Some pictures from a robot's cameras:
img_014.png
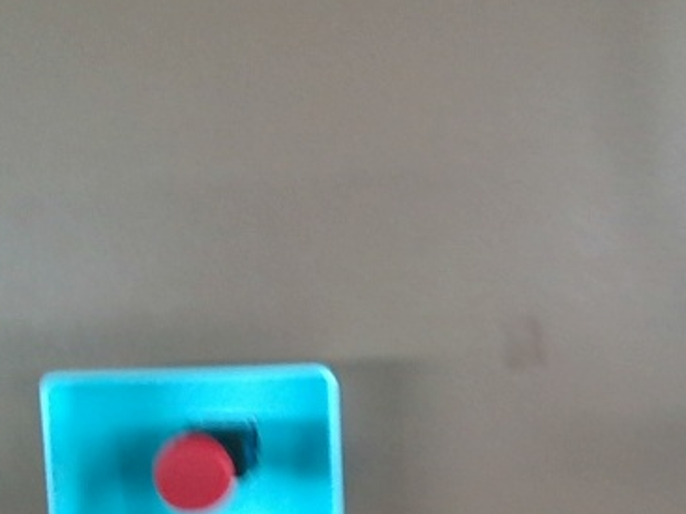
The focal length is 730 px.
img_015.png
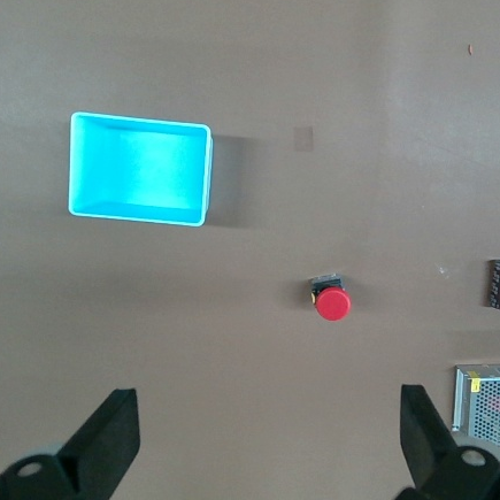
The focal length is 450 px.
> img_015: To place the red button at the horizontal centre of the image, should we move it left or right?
left
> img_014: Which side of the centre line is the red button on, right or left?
left
